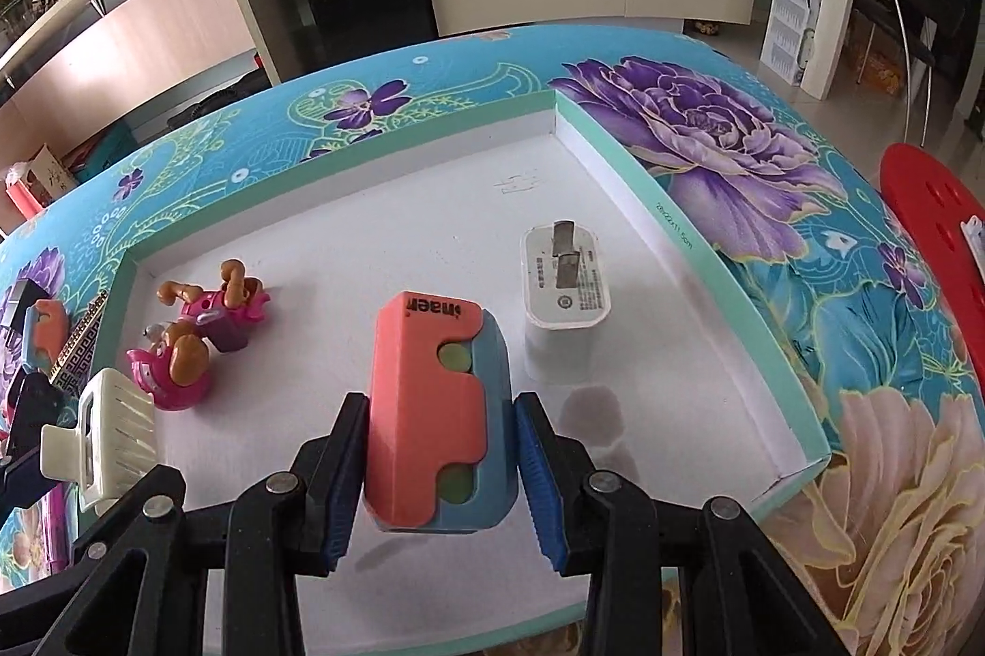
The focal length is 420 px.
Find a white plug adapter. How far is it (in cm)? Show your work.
Location: (566, 292)
Edge pixels: (524, 303), (610, 300)
Size in the image = sqrt((610 - 524)^2 + (303 - 300)^2) = 86 px
True size: about 2.7 cm
Depth = focal length * true size / size in the image = 420 * 2.7 / 86 = 13.2 cm
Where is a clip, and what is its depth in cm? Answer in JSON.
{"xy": [109, 432], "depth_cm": 10.8}
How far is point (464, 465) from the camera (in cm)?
10.0
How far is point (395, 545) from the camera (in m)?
0.127
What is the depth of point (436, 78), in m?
0.292
